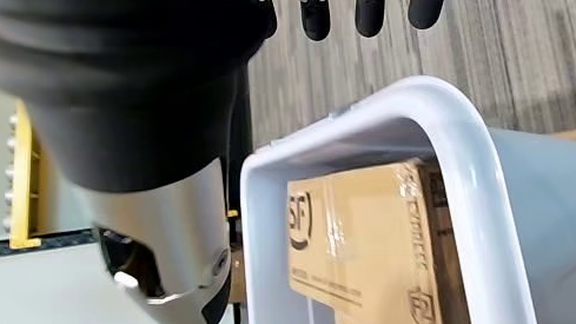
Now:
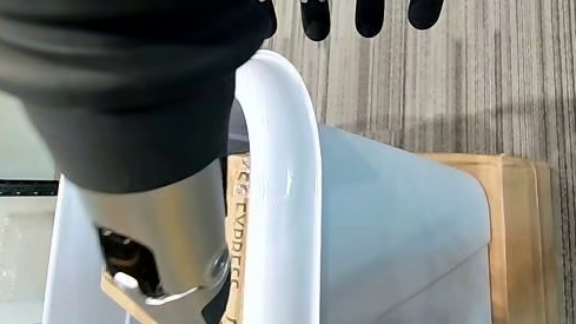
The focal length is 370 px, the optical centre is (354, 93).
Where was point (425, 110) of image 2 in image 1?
[536, 90]
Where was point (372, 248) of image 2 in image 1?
[541, 225]
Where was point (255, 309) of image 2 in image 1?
[472, 277]
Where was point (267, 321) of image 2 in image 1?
[486, 285]
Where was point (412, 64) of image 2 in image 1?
[512, 46]
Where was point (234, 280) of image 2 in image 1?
[422, 266]
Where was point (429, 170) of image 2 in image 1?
[570, 148]
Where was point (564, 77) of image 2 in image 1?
out of view
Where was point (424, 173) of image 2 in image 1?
[567, 152]
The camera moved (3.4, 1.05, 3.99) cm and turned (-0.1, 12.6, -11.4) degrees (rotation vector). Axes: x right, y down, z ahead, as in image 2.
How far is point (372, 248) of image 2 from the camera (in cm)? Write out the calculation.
Same point in image 1: (541, 225)
Lens distortion: small
Without the rotation = (541, 225) rotated by (0.1, -12.6, 11.4) degrees = (422, 239)
Parallax in x = 422 - 372 = 50 px
Pixels from centre = 422 - 354 = 68 px
Depth = (focal length * move right - pixels from centre * move ahead) / parallax = (370 * 3.4 - 68 * 3.99) / 50 = (1258 - 271.32) / 50 = 986.68 / 50 = 19.7 cm
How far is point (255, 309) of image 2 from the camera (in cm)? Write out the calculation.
Same point in image 1: (472, 277)
Lens distortion: small
Without the rotation = (472, 277) rotated by (0.1, -12.6, 11.4) degrees = (351, 281)
Parallax in x = 351 - 255 = 96 px
Pixels from centre = 351 - 354 = -3 px
Depth = (focal length * move right - pixels from centre * move ahead) / parallax = (370 * 3.4 - (-3) * 3.99) / 96 = (1258 - (-11.97)) / 96 = 1269.97 / 96 = 13.2 cm
